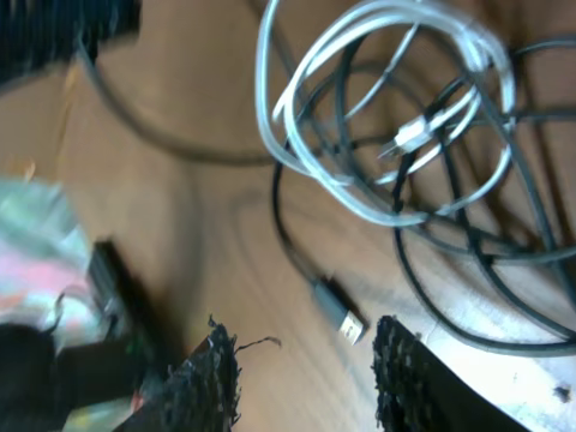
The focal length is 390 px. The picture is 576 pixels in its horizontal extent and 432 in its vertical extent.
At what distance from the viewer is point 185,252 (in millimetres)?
380

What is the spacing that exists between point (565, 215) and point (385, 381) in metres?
0.121

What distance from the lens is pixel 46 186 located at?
31.99 inches

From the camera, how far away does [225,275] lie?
0.327 meters

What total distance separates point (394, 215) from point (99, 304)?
398 millimetres

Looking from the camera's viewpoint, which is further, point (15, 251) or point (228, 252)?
point (15, 251)

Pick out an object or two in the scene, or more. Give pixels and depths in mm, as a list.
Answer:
- black plug (340,309): 230 mm

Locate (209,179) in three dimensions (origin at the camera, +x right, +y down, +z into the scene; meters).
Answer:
(-0.071, -0.033, 0.354)

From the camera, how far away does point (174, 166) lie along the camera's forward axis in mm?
406

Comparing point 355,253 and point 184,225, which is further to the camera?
point 184,225

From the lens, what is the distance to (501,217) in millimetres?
171

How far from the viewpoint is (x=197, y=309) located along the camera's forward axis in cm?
35.6

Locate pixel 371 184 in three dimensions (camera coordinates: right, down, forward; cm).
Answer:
(4.8, -1.8, 22.2)

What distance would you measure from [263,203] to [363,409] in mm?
154

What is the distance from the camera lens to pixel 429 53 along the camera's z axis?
0.201 meters

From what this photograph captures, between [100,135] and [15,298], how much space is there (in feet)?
1.776

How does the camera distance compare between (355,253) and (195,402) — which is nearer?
(195,402)

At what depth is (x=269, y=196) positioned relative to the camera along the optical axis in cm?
29.0
